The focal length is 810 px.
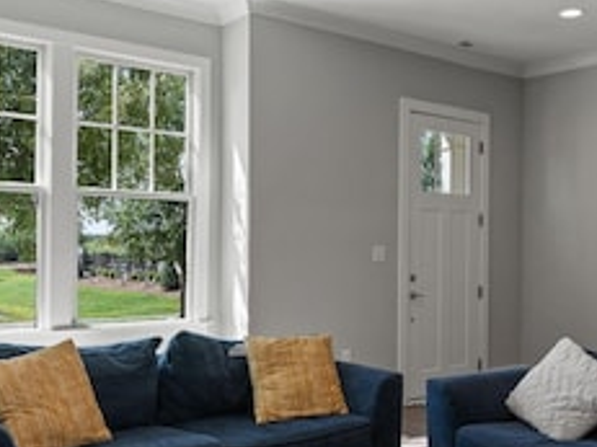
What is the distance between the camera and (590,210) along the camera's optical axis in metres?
6.36

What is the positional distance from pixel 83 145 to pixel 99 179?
8.7 inches

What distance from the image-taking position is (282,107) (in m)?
5.41

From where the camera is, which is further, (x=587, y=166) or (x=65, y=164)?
(x=587, y=166)

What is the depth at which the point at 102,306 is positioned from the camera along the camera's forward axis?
508cm

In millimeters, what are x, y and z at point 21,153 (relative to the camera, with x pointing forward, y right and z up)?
(4792, -1586, 395)

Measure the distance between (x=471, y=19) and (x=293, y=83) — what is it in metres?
1.33

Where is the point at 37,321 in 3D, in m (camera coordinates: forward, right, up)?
(4.85, -1.53, -0.59)

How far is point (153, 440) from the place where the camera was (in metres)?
3.23

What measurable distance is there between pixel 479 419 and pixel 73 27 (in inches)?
130

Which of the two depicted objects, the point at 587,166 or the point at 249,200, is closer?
the point at 249,200

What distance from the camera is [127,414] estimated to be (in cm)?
350

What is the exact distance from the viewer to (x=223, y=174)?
17.9 feet

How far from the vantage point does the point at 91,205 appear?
5.04m

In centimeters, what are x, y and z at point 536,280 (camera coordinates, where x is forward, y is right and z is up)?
(677, 205, -49)

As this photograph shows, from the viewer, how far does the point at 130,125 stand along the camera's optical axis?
5.24 m

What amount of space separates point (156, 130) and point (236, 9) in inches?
37.2

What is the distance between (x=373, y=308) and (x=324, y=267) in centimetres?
54

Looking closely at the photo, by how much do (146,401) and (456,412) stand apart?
137cm

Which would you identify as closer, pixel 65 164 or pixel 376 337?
pixel 65 164

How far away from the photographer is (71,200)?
16.0 feet
